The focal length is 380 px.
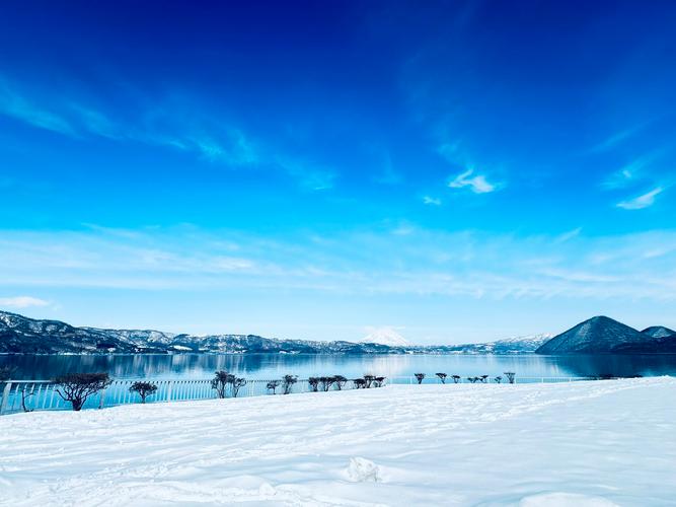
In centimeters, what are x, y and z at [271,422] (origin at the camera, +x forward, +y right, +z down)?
(824, -144, 362)

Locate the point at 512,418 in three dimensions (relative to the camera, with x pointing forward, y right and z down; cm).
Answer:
(827, 376, 355)

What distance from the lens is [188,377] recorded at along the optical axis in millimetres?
67000

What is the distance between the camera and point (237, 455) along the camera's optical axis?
4.87 metres

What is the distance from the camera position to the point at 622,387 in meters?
18.2

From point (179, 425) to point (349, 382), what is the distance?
2367cm

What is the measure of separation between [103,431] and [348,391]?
13041 mm

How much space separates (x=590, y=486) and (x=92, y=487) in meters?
4.40

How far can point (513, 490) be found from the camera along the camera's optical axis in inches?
128

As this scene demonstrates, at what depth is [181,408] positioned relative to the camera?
11609mm

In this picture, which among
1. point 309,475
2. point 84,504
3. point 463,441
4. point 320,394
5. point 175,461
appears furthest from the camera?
point 320,394

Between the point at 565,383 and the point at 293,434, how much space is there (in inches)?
882

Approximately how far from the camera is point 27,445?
579 cm

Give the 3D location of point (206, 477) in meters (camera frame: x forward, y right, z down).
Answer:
(3.74, -1.28, 2.17)

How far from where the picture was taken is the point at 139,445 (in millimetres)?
5758

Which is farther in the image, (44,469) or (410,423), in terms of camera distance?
(410,423)

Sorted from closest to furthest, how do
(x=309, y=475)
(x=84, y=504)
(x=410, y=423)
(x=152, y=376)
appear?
(x=84, y=504), (x=309, y=475), (x=410, y=423), (x=152, y=376)

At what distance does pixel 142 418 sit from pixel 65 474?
18.6 feet

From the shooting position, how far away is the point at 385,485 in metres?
3.43

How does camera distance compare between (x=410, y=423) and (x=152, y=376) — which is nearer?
(x=410, y=423)

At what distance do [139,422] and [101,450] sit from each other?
3303 mm

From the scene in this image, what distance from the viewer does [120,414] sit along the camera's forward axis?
9820 mm

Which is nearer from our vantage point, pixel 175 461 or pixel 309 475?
pixel 309 475
